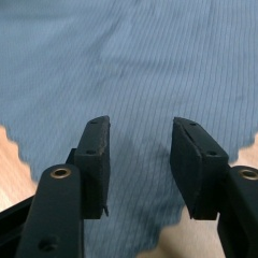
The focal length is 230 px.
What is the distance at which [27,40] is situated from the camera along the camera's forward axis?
0.514 feet

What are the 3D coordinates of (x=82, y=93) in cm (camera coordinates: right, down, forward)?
(-2.7, -2.1, 13.3)

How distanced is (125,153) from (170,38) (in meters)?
0.09

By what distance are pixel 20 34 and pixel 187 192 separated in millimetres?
152

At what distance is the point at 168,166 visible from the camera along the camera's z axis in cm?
11.2

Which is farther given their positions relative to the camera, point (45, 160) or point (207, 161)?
point (45, 160)

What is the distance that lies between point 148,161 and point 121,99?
0.128 ft

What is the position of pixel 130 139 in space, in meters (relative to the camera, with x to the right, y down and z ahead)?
(0.001, 0.005, 0.119)

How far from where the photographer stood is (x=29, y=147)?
0.12 metres

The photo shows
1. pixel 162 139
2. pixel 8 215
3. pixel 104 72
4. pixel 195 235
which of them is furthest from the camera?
pixel 104 72

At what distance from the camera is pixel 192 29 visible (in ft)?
0.53

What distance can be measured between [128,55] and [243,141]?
8.2cm

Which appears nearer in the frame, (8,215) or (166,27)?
(8,215)

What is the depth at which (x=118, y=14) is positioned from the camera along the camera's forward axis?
0.17m

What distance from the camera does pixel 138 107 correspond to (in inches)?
5.01

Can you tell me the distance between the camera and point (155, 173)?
11.0 cm

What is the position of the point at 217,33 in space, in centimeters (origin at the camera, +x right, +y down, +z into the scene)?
(6.0, -6.4, 15.8)

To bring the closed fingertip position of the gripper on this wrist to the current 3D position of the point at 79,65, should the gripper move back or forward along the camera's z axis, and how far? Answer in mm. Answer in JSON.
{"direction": "forward", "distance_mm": 31}

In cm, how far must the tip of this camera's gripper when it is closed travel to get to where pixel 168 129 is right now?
1.8

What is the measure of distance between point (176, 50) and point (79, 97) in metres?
0.07

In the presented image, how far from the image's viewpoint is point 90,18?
0.538ft

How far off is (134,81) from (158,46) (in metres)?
0.03

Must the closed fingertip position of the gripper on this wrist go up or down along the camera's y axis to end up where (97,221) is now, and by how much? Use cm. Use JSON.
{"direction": "down", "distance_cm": 3.3}

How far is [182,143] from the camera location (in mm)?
85

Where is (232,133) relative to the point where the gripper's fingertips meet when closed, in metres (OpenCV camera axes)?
(0.047, -0.004, 0.008)

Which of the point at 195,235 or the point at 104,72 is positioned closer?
the point at 195,235

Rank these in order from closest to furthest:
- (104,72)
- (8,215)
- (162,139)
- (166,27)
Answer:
1. (8,215)
2. (162,139)
3. (104,72)
4. (166,27)
